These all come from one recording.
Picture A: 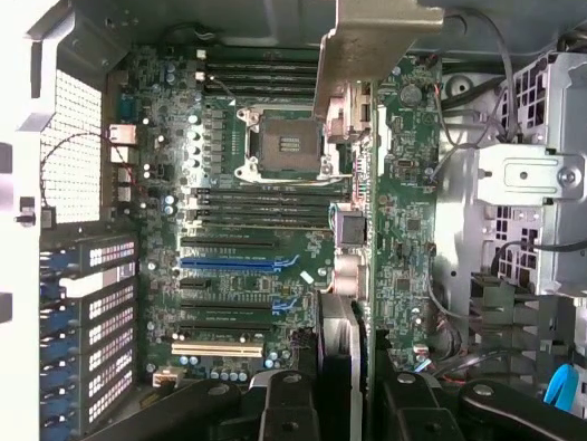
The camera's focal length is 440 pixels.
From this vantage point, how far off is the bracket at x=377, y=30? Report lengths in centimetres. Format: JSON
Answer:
{"result_cm": 10.0}
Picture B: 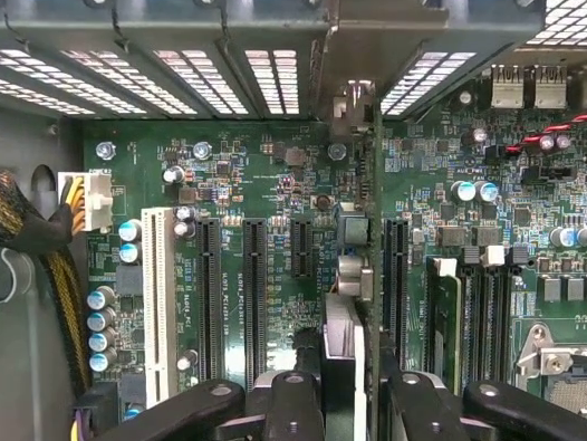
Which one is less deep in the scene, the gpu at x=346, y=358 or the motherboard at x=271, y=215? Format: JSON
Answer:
{"result": "gpu"}
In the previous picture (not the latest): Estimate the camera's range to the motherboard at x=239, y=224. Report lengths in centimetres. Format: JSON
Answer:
{"result_cm": 42.7}
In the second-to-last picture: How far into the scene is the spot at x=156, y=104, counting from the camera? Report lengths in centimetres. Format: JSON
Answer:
{"result_cm": 42.8}
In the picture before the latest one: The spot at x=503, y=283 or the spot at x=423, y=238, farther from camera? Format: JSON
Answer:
{"result": "spot at x=423, y=238"}
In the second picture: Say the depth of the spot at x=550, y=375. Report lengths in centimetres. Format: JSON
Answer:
{"result_cm": 19.3}
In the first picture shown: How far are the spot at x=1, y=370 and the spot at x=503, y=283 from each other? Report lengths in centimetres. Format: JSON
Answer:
{"result_cm": 49.6}
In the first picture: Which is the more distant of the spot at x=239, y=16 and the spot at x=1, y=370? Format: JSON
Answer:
{"result": "spot at x=1, y=370"}
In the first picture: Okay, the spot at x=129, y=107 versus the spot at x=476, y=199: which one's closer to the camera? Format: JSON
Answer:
{"result": "spot at x=476, y=199"}
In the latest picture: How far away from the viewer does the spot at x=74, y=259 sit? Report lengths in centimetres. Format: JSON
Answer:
{"result_cm": 18.6}
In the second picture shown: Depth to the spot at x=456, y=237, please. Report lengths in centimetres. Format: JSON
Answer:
{"result_cm": 18.8}
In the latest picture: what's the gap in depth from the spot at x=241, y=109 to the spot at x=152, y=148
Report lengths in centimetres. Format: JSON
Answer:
{"result_cm": 2.7}
